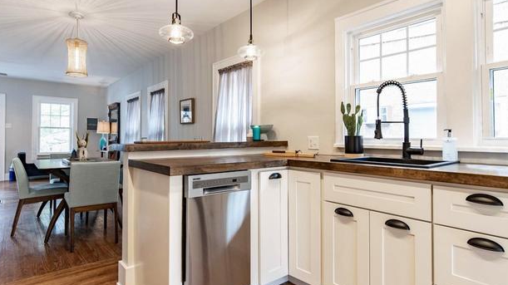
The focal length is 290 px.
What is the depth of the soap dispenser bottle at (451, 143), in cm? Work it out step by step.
Endpoints: (450, 128), (450, 161)
Physical size ≈ 20.2 cm
Apparent size = 161 - 128 = 33 px
Depth = focal length * physical size / apparent size = 290 * 20.2 / 33 = 177.5 cm
